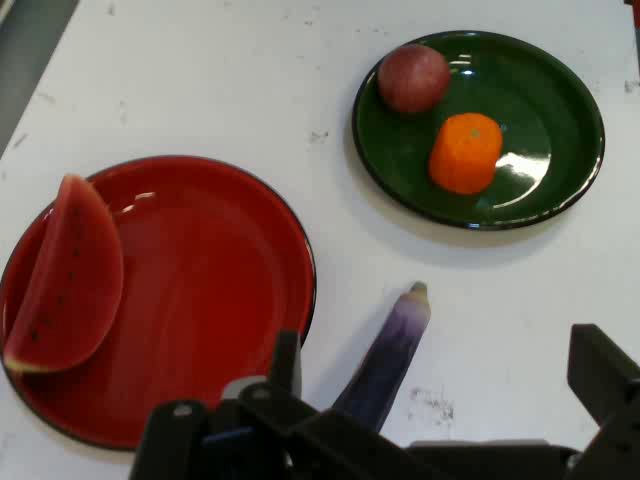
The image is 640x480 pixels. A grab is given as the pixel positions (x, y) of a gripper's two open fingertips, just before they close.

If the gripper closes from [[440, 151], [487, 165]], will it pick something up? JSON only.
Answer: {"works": false, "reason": "too_narrow"}

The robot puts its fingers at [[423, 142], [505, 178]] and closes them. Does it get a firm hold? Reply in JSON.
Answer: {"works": true}

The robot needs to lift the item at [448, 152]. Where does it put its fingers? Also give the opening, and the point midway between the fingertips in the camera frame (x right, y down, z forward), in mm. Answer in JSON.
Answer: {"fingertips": [[422, 146], [506, 170]], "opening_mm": 77, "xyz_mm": [128, -73, 545]}

